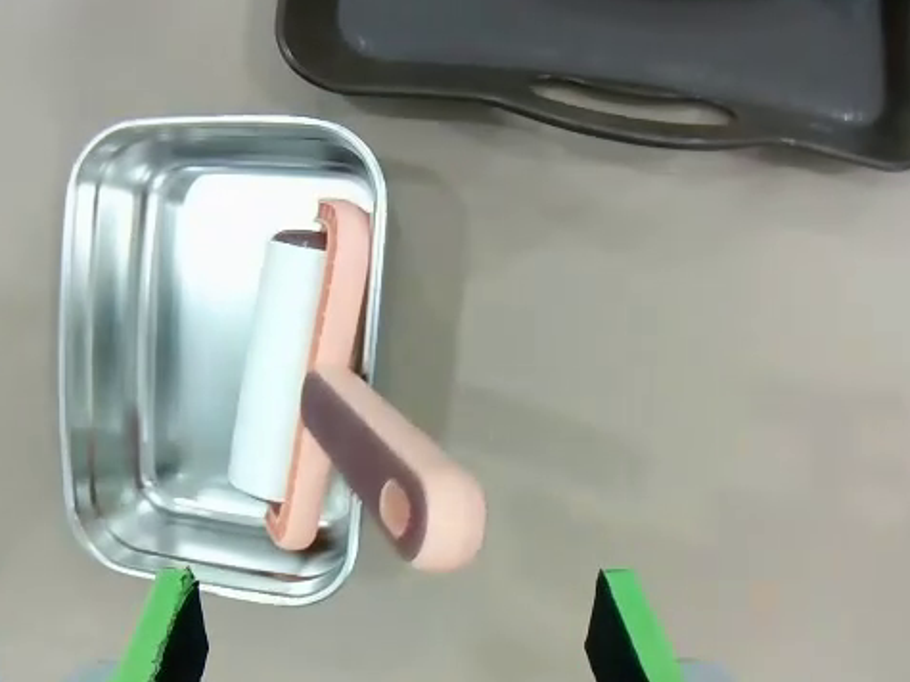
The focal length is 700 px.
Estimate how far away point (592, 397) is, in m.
0.29
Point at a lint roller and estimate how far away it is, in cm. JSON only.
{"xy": [311, 416], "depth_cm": 23.2}
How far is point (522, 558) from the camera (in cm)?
31.0
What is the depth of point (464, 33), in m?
0.26
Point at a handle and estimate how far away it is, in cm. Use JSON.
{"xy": [418, 493], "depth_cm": 15.2}
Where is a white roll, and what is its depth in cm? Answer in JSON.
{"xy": [294, 263], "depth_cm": 24.6}
